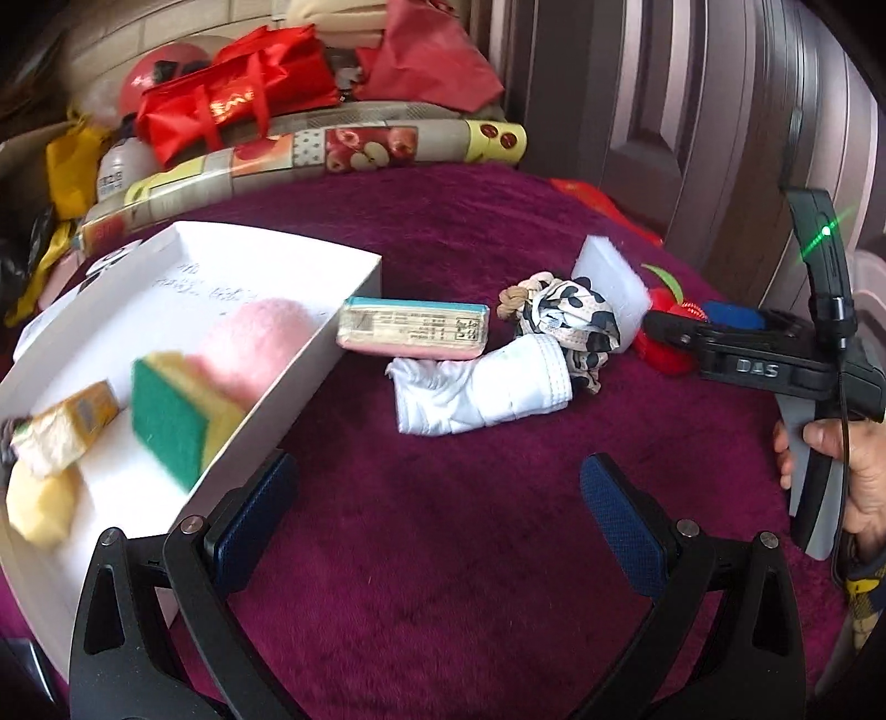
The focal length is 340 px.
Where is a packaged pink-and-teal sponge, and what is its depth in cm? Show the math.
Location: (414, 331)
Edges: (339, 325), (487, 334)
Span in the image = √((487 − 339)² + (334 − 325)²) = 148 px
Physical span ≈ 7.4 cm
Depth = focal length × physical span ÷ span in the image = 340 × 7.4 ÷ 148 = 17.0 cm
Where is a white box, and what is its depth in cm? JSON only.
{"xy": [310, 355], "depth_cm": 15.8}
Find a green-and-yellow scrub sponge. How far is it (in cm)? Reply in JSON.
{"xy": [178, 416], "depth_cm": 10.4}
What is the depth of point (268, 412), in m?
0.136
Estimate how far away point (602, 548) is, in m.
0.126
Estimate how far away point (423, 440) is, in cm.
16.5
